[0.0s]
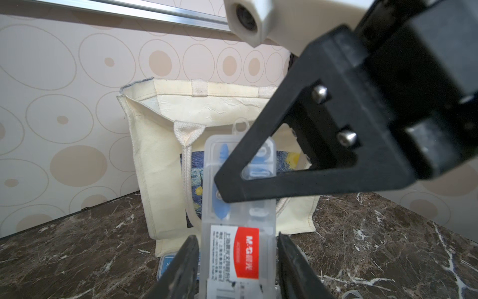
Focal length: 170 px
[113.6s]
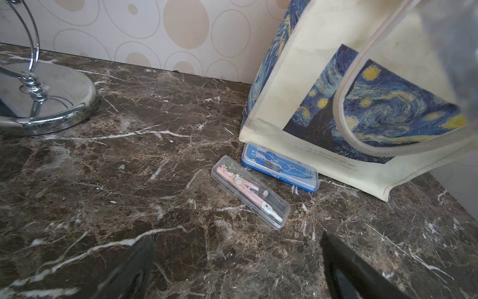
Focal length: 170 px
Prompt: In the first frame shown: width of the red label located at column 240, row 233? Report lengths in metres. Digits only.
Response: 0.013

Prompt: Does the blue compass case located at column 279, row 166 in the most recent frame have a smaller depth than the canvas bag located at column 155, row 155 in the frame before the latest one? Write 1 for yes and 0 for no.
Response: 0

